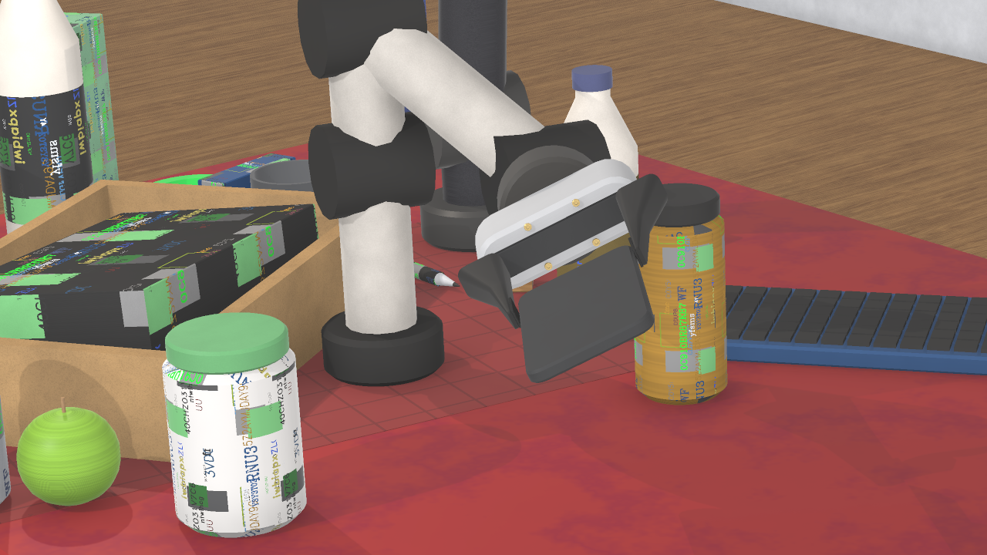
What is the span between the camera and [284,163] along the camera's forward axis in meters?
2.147

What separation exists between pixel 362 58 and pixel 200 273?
19.4 cm

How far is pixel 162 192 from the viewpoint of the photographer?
2.098 meters

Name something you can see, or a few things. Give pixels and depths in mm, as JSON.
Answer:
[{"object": "phone", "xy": [584, 314], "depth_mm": 1433}]

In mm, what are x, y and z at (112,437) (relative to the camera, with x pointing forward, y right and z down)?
(1662, -246, 104)

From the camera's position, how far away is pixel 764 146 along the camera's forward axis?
4.756m

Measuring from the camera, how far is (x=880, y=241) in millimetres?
2116

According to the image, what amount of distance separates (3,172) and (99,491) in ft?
1.818

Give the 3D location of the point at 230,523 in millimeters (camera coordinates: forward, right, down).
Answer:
(1601, -164, 154)

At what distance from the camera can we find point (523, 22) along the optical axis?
19.111 feet

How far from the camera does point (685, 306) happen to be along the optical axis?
1.760 metres

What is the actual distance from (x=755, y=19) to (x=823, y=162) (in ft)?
3.830

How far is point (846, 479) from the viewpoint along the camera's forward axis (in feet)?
5.421

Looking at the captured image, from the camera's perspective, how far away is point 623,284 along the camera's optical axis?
1448mm

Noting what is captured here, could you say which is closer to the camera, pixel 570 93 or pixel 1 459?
pixel 1 459

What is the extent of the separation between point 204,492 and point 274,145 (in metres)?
3.359

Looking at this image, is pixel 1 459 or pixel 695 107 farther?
pixel 695 107

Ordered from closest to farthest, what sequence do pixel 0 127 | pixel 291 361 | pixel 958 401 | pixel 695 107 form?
1. pixel 291 361
2. pixel 958 401
3. pixel 0 127
4. pixel 695 107
